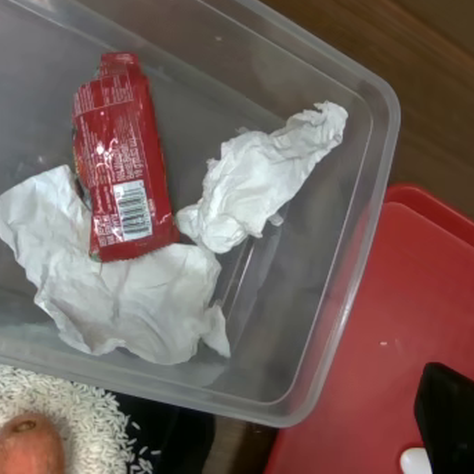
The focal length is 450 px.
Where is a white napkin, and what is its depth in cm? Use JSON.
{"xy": [120, 303], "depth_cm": 25.8}
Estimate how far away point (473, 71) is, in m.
0.404
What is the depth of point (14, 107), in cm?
26.3
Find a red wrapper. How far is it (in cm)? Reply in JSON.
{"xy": [116, 148], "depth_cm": 24.9}
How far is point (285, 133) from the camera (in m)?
0.278
